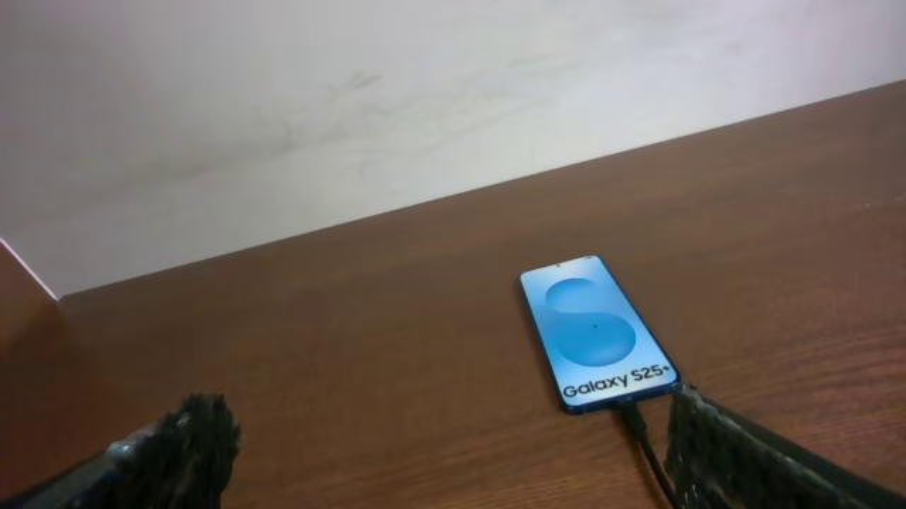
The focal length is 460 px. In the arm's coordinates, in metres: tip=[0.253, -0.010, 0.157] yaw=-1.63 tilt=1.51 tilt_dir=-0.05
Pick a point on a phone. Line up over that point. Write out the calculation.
Phone: at (612, 366)
Spot straight below the gripper: below the picture
Gap right in the picture ≈ 0.071 m
Gap up in the picture ≈ 0.160 m
Picture right, in the arm's axes = (cos(yaw), sin(yaw)) = (cos(-1.63), sin(-1.63)) = (-0.059, -0.998)
Picture up, in the arm's axes = (-sin(yaw), cos(yaw)) = (0.998, -0.059)
Move = gap right × picture right + gap up × picture up = 0.071 × (-0.059, -0.998) + 0.160 × (0.998, -0.059) = (0.155, -0.080) m
Target = tip + move = (0.253, -0.010) + (0.155, -0.080) = (0.408, -0.090) m
Distance to move = √(0.155² + (-0.080)²) = 0.174 m
Lined up before the move (within 0.02 m)? 0.174 ≥ 0.02, so no
